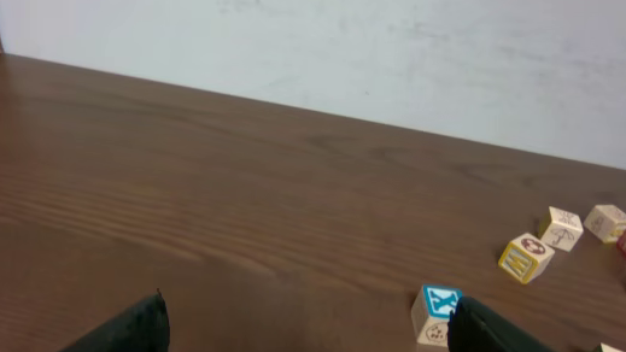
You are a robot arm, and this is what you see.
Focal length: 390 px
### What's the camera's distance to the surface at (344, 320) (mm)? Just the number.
294

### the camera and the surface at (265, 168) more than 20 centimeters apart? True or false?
true

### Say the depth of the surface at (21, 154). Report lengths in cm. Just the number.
40.5

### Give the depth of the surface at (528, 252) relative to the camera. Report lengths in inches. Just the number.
13.6

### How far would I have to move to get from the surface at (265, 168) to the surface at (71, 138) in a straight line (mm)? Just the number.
226

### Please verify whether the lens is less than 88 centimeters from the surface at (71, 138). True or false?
true

